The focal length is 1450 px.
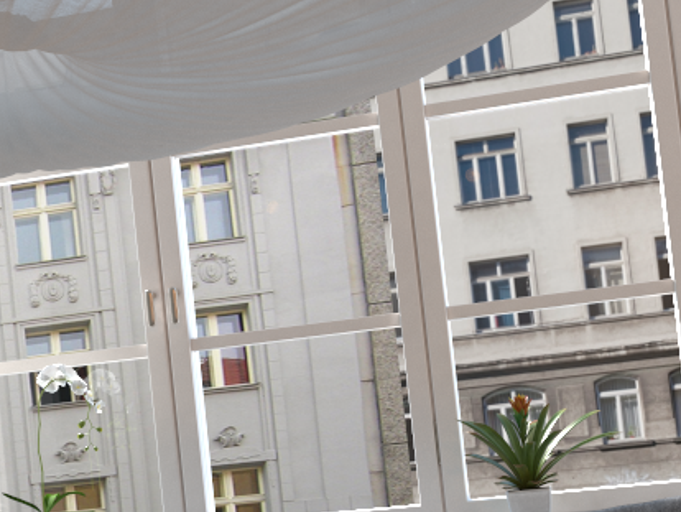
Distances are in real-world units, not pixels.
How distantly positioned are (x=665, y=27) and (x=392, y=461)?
56.1 metres

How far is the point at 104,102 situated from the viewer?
1.66 meters

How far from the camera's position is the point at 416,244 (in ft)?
12.5

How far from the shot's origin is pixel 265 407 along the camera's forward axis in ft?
200

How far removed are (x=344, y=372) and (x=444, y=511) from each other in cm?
5666

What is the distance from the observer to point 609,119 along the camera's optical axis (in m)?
58.4

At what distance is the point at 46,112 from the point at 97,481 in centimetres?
6217

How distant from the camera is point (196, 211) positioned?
2462 inches

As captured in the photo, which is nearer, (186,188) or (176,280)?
(176,280)

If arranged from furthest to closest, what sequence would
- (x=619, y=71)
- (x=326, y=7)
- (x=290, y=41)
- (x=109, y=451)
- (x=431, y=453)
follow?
(x=109, y=451)
(x=619, y=71)
(x=431, y=453)
(x=290, y=41)
(x=326, y=7)

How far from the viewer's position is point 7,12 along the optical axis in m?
1.27

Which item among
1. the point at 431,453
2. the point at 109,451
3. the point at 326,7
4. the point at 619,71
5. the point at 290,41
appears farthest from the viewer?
the point at 109,451

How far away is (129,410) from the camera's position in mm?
62383

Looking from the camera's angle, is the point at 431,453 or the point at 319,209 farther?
the point at 319,209

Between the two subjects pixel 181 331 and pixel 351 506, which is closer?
pixel 181 331

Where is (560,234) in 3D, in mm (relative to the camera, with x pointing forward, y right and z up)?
(58891, 8669, 790)

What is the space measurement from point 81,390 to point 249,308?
58.0 m

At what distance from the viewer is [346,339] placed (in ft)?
198

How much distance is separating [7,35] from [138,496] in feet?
203

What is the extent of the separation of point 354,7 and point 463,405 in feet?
193

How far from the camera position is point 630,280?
2271 inches

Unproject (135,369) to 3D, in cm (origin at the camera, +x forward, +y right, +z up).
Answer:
(6253, -888, -490)

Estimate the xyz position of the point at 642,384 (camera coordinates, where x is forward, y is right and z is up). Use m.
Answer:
(57.05, 11.63, -5.00)
